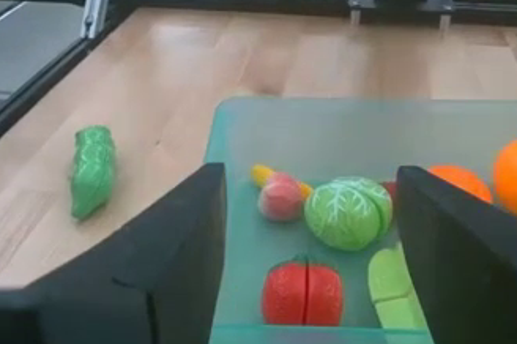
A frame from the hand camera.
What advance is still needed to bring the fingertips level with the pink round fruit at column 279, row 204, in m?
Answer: about 0.201 m
